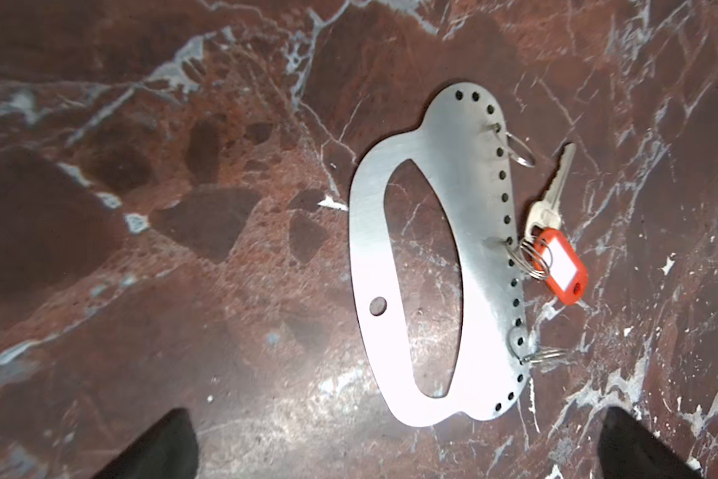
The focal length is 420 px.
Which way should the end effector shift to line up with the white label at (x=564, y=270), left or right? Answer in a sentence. Horizontally, the white label at (x=564, y=270) is offset from the gripper to the right.
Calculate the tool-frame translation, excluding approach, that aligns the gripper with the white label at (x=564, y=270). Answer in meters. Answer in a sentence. In the gripper's frame, pointing the fingers straight at the white label at (x=564, y=270) calls for a shift of 0.090 meters to the right and 0.041 meters down.
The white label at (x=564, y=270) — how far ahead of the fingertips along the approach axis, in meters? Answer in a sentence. Counting only the direction the gripper points, the white label at (x=564, y=270) is ahead of the jaw tips by 0.114 meters.
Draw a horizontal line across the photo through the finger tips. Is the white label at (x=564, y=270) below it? No.
